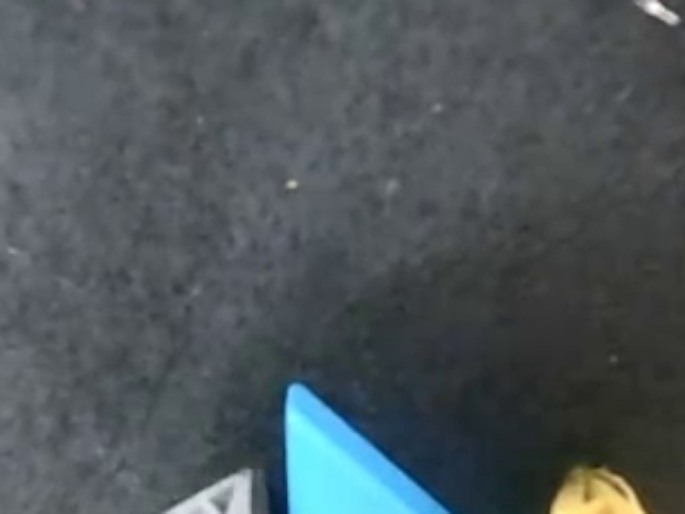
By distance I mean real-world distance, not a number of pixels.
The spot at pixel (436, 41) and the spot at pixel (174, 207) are 1.2 inches apart.
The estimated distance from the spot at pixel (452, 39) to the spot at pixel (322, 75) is 0.5 inches.
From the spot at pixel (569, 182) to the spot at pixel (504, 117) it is 0.4 inches.
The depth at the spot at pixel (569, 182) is 4.0 inches.
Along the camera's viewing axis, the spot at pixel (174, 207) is 4.0 inches out.
